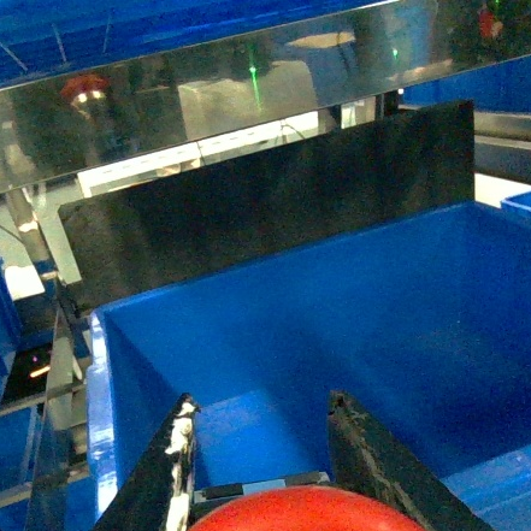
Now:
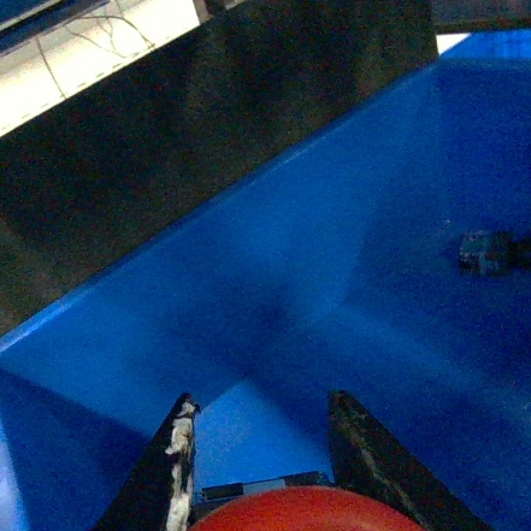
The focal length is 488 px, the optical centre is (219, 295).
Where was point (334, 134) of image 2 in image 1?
[374, 232]
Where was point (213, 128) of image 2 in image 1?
[289, 207]
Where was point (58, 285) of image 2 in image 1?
[160, 279]
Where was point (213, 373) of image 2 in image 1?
[243, 375]
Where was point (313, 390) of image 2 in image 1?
[309, 408]
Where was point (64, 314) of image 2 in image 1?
[158, 298]
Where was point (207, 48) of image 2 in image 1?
[298, 157]
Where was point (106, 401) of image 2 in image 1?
[165, 366]
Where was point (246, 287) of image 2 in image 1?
[283, 320]
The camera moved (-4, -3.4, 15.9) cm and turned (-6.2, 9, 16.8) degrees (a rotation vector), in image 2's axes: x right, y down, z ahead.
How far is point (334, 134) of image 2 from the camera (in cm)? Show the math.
Match in image 1: (374, 232)
Lens distortion: small
With the camera's turn undone = (374, 232) rotated by (6.2, -9, -16.8) degrees = (265, 150)
Disparity in x = 265 - 334 = -69 px
Pixels from centre = 265 - 219 = 46 px
Depth = (focal length * move right - pixels from centre * move ahead) / disparity = (488 * (-4) - 46 * 15.9) / (-69) = (-1952 - 731.4) / (-69) = -2683.4 / (-69) = 38.9 cm
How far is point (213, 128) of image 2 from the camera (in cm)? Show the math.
Match in image 1: (289, 207)
Lens distortion: small
With the camera's turn undone = (289, 207) rotated by (6.2, -9, -16.8) degrees = (177, 147)
Disparity in x = 177 - 213 = -36 px
Pixels from centre = 177 - 219 = -42 px
Depth = (focal length * move right - pixels from centre * move ahead) / disparity = (488 * (-4) - (-42) * 15.9) / (-36) = (-1952 - (-667.8)) / (-36) = -1284.2 / (-36) = 35.7 cm
